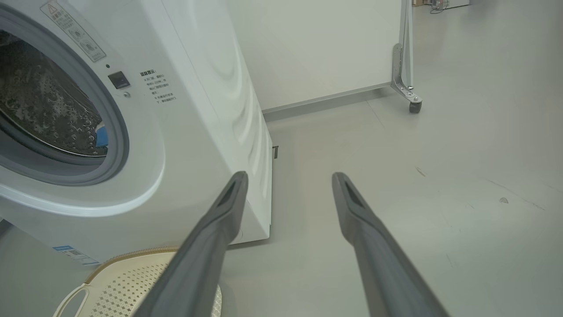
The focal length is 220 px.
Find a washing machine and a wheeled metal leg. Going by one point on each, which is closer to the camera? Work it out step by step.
Washing machine: at (133, 128), depth ≈ 35.4 cm
Wheeled metal leg: at (397, 85), depth ≈ 92.9 cm
Compare the depths: 35.4 < 92.9
Answer: washing machine
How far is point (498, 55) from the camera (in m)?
1.070
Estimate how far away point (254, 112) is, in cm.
68.9
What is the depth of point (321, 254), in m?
0.528
